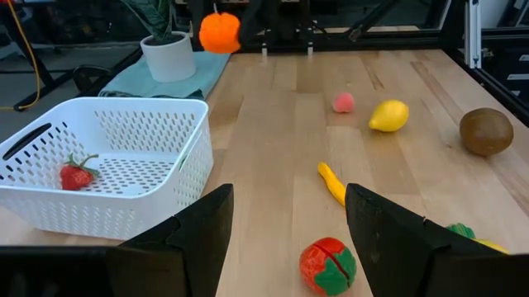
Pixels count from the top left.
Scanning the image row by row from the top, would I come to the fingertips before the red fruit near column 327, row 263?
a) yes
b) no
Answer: a)
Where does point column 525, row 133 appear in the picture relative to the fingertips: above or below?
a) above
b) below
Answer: a)
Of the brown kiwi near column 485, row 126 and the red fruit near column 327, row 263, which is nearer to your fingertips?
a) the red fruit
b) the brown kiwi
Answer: a)
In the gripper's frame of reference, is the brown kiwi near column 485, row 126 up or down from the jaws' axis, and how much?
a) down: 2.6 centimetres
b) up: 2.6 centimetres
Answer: a)
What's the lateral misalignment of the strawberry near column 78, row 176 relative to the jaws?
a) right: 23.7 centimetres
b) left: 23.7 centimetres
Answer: b)
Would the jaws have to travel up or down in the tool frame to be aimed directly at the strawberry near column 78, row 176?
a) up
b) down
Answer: b)
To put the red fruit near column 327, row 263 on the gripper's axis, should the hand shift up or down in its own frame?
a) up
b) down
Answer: b)
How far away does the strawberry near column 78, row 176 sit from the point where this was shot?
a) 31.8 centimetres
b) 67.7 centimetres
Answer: a)
